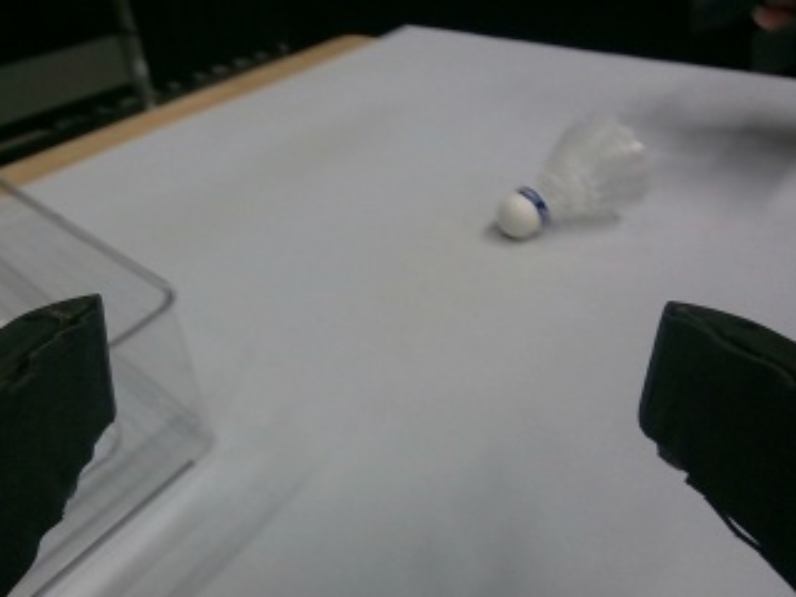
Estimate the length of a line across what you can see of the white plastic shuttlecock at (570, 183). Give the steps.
True span ≈ 4.8 cm
Edge pixels: (559, 140), (579, 217)
Span in pixels = √((579 − 559)² + (217 − 140)²) = 80 px
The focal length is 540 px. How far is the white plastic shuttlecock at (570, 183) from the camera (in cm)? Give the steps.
Distance from the camera = focal length × true span ÷ span in pixels = 540 × 4.8 ÷ 80 = 32.4 cm
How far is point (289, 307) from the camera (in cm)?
28.3
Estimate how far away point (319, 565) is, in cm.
18.0
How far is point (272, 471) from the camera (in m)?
0.209
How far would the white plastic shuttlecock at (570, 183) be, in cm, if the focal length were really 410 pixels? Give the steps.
Distance from the camera = focal length × true span ÷ span in pixels = 410 × 4.8 ÷ 80 = 24.6 cm
